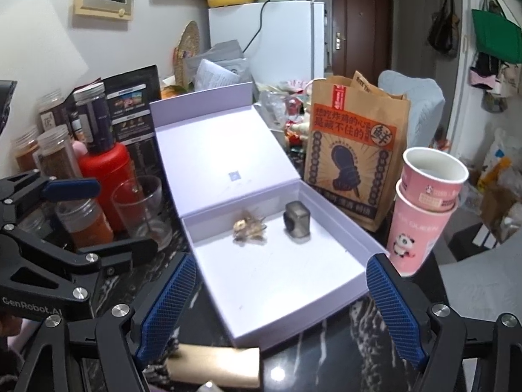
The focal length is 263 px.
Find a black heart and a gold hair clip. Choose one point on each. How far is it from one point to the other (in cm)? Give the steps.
Black heart: pixel (296, 220), depth ≈ 40.9 cm
Gold hair clip: pixel (249, 227), depth ≈ 41.5 cm
Gap in the image plane ≈ 7.6 cm
Depth gap = 41.5 − 40.9 = 0.6 cm
Total distance = √(gap in the image plane² + depth gap²) = √(7.6² + 0.6²) = 7.6 cm
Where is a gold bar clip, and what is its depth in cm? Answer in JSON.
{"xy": [213, 361], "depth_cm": 21.8}
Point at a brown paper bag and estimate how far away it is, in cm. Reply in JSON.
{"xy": [349, 156], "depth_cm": 40.3}
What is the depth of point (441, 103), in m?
0.545
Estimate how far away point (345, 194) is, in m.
0.433
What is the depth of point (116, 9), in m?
0.503
